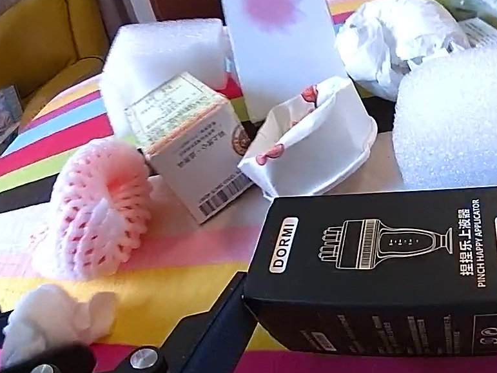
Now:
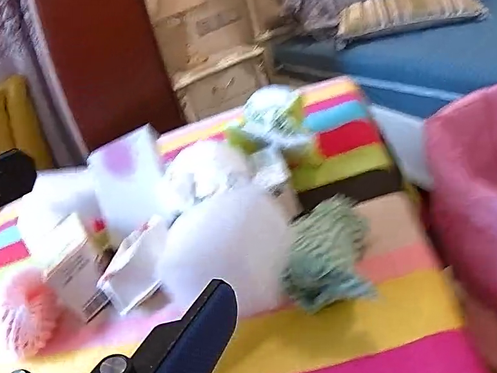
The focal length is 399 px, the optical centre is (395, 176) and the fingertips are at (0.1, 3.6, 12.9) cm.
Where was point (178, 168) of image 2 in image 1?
[369, 20]
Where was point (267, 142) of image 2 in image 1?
[477, 11]
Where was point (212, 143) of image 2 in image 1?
out of view
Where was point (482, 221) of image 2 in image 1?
out of view
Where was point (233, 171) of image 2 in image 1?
[452, 33]
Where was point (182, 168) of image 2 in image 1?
[375, 21]
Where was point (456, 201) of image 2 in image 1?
out of view
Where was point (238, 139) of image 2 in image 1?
[445, 0]
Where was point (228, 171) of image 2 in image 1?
[446, 33]
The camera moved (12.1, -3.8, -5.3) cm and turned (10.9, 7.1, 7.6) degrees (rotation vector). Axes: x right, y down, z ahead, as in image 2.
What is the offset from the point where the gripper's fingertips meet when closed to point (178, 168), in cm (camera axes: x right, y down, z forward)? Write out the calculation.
Match in image 1: (369, 20)
Lens distortion: too large to triangulate
Depth ≈ 29.3 cm
Right of the camera ≈ -17.8 cm
Down from the camera ≈ -0.6 cm
From the fingertips = (right, down, depth) - fingertips = (-17.8, -0.6, 29.3) - (0.1, 3.6, 12.9) = (-17.9, -4.2, 16.4) cm
Between the fingers? no
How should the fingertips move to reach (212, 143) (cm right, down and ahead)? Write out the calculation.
Match in image 1: out of view, so can't triangulate
Depth ≈ 29.7 cm
Right of the camera ≈ -14.7 cm
Down from the camera ≈ -2.6 cm
From the fingertips = (right, down, depth) - fingertips = (-14.7, -2.6, 29.7) - (0.1, 3.6, 12.9) = (-14.8, -6.2, 16.8) cm
Between the fingers? no
